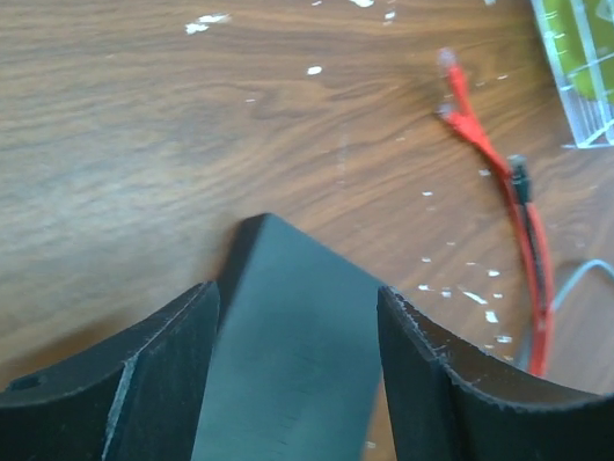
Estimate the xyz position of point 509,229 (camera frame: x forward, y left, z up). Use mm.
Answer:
(384, -175, 1)

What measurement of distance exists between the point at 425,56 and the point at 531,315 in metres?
0.239

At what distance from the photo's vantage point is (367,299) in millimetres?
242

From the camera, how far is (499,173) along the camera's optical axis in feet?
1.266

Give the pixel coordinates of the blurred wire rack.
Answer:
(605, 31)

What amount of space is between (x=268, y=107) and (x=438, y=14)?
0.204 m

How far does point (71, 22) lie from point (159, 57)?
0.038m

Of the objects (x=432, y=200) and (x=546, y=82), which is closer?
(x=432, y=200)

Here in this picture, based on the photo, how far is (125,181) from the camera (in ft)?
0.652

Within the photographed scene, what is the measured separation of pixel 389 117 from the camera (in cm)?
30.9

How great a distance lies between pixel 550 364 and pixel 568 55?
0.305 m

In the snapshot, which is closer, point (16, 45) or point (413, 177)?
point (16, 45)

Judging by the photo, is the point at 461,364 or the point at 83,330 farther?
the point at 83,330

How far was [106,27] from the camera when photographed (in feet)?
0.659

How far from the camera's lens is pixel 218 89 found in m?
0.231

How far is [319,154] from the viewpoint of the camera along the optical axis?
0.267 metres

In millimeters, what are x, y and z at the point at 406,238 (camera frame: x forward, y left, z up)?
(303, -67, -5)

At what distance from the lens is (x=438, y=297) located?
1.038 feet
